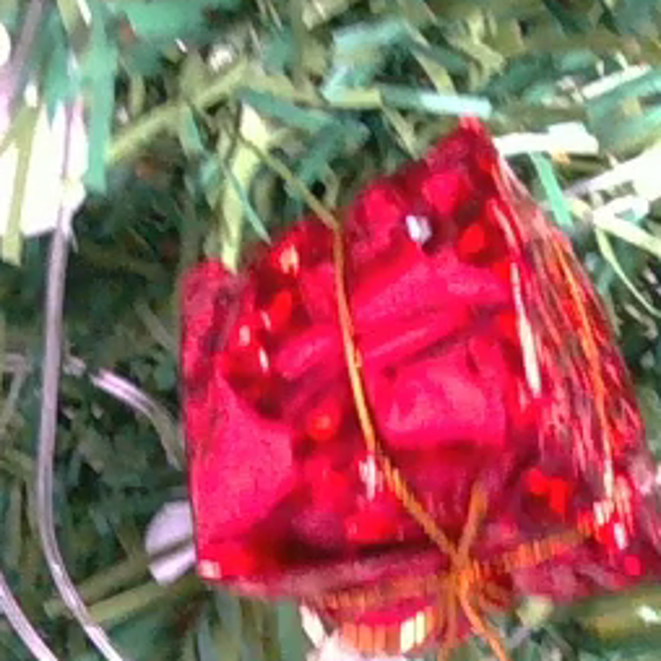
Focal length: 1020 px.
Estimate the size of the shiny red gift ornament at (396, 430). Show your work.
Actual size ~ 4.3 cm
Opposite edges: (310, 220), (482, 637)
Size in the image = sqrt((482 - 310)**2 + (637 - 220)**2) = 451 px
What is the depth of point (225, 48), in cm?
9.6
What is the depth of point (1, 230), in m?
0.098
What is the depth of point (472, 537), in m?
0.085
